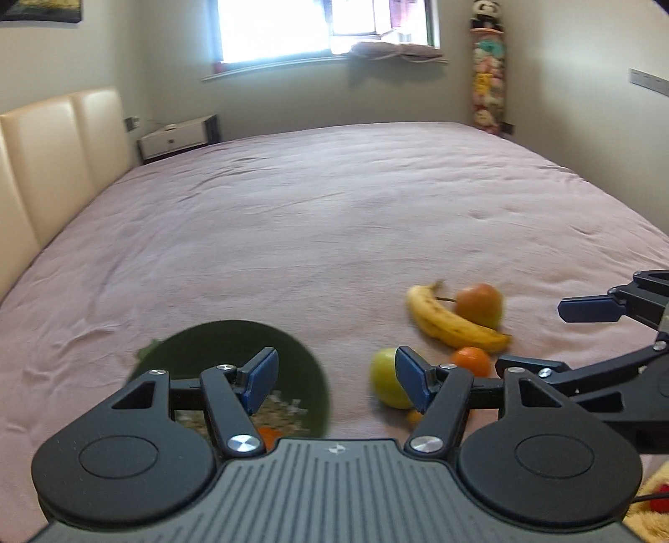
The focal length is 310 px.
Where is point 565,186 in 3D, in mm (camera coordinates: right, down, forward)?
(732, -298, 767)

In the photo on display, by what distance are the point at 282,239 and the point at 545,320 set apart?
0.468 metres

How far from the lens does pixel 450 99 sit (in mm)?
2104

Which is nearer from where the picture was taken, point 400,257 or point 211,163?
point 400,257

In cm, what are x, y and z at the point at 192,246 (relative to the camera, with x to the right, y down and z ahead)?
(-29.8, -6.9, 59.8)

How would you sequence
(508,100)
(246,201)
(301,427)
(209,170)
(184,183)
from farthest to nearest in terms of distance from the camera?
(508,100) > (209,170) > (184,183) > (246,201) > (301,427)

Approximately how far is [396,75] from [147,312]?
2.335 metres

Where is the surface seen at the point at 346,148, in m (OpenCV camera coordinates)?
(0.037, -0.481, 1.078)

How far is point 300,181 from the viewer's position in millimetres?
837

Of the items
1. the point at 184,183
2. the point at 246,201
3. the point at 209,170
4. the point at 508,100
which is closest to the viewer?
the point at 246,201

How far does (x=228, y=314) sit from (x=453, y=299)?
318 mm

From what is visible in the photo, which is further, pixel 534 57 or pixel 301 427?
pixel 534 57

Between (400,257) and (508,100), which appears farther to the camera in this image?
(508,100)

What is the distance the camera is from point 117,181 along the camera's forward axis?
1.216 m

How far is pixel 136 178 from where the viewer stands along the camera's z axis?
1.174 m

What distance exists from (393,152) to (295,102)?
140.1 cm

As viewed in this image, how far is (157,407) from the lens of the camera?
0.225 ft

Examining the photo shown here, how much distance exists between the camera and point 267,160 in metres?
1.065

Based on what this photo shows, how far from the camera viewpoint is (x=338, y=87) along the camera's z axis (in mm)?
1976

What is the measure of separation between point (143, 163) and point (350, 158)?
1.527m

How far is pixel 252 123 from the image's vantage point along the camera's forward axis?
79.86 inches

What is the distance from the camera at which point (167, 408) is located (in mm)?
69

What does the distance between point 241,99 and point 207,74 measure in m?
0.342
